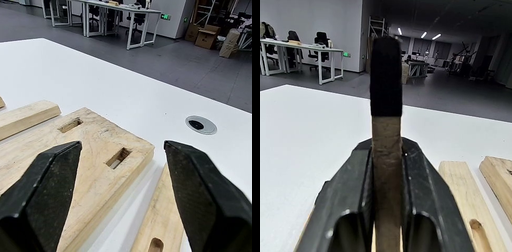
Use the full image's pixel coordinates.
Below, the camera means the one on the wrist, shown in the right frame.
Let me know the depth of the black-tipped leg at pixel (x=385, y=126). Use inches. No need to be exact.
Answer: about 3 inches
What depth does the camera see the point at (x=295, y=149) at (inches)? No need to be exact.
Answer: about 11 inches
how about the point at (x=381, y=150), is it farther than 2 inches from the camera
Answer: yep
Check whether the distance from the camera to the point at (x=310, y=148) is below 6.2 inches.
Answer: nope
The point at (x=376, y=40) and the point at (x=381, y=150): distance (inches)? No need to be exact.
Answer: about 2 inches
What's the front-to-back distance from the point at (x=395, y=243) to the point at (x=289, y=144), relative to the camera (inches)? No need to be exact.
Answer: about 8 inches
